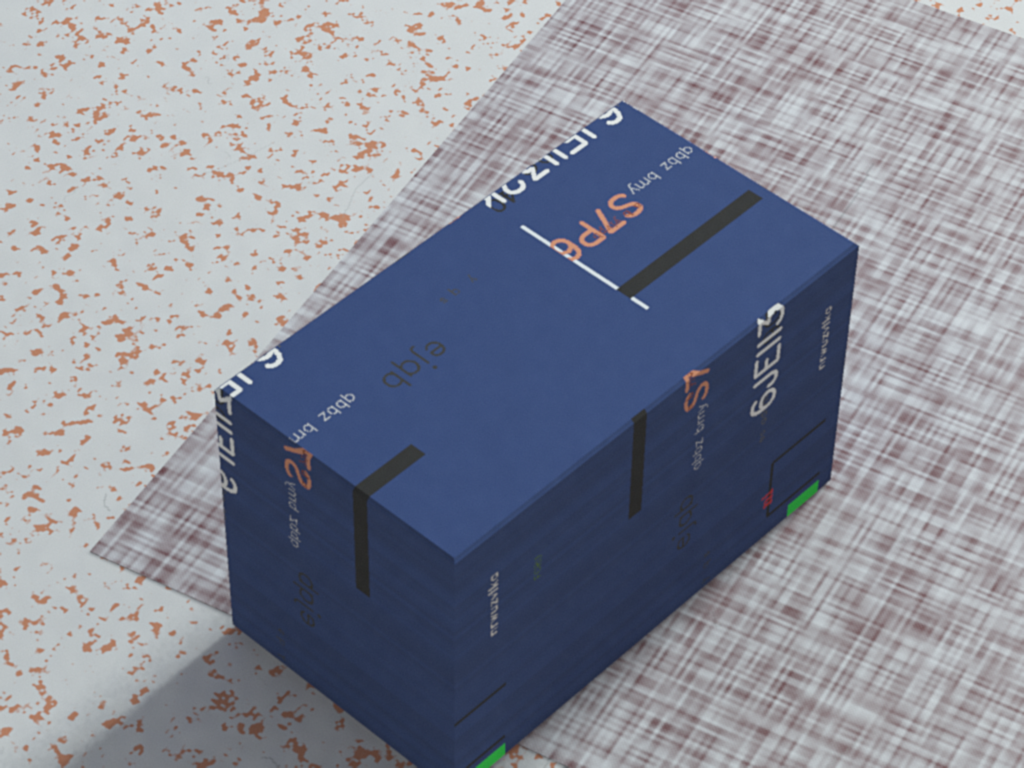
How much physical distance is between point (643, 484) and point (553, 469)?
0.033 m

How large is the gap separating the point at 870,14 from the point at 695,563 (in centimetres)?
20.6

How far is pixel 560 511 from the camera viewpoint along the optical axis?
63.0 cm

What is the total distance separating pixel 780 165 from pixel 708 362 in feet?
0.527

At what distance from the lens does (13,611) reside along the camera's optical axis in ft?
2.280

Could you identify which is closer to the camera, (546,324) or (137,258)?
(546,324)

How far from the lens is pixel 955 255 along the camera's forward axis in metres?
0.775

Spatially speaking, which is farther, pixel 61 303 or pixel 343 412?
pixel 61 303

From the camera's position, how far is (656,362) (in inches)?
25.41

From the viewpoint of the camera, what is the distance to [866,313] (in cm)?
76.1

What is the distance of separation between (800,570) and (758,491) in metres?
0.022

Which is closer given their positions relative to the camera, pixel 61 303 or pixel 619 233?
pixel 619 233

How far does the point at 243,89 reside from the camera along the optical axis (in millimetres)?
815

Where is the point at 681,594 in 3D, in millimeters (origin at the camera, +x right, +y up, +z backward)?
(36, -45, -694)

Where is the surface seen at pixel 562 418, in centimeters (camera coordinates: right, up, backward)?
(1.0, -0.7, -63.4)

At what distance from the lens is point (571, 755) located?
66.9cm

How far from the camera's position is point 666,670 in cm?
68.5
